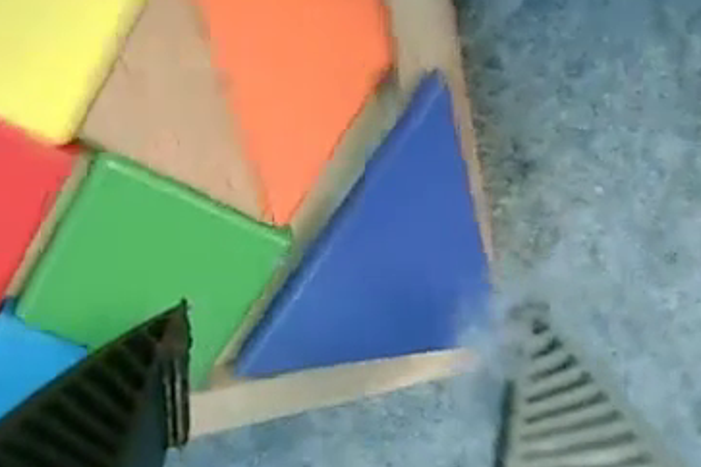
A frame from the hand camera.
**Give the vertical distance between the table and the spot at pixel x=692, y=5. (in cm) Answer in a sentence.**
Measured up from the table, the spot at pixel x=692, y=5 is at 0 cm.

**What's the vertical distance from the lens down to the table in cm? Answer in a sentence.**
The lens's height over the table is 13 cm.

